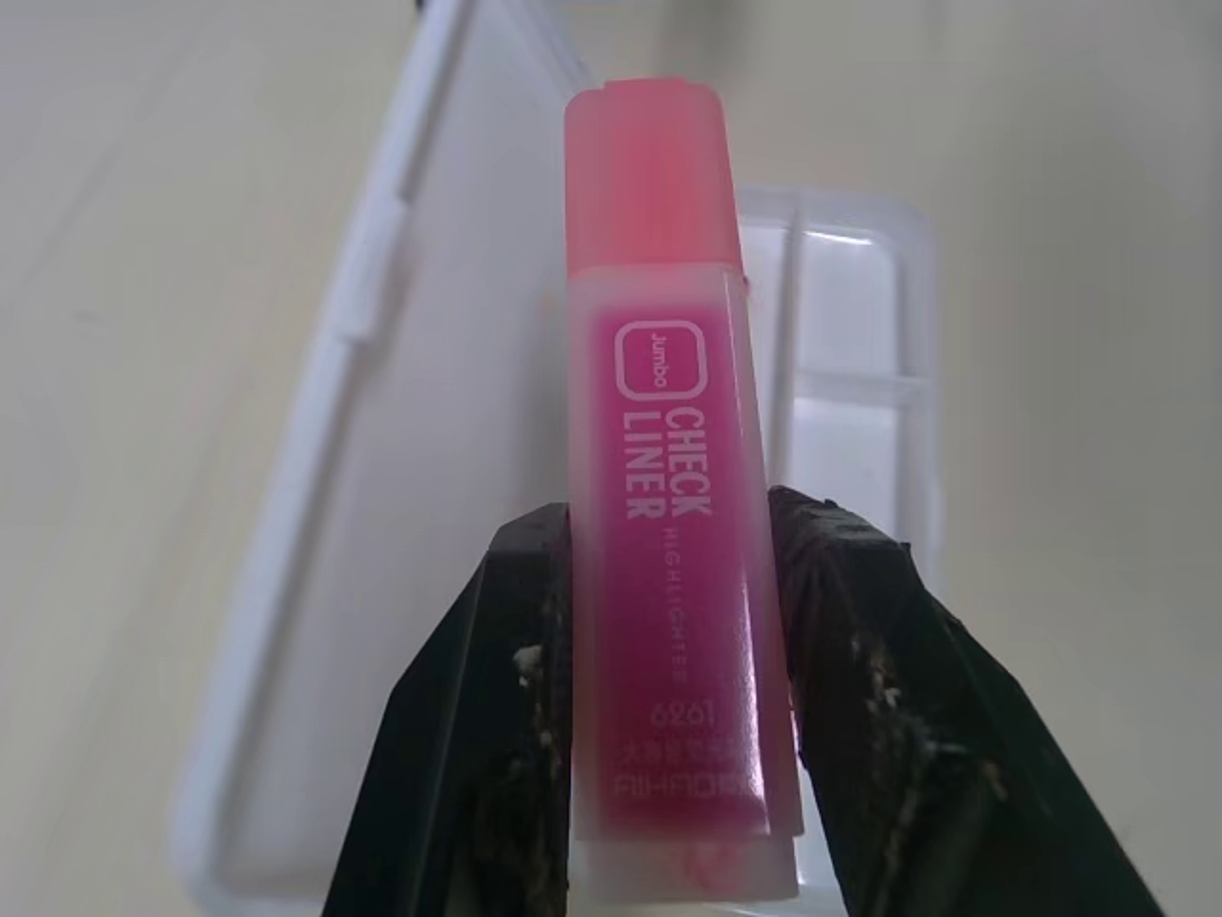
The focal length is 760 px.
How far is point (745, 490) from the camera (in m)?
0.086
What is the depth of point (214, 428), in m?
0.217
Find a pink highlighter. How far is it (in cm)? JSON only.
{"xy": [684, 774], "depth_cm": 7.6}
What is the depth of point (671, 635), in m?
0.081
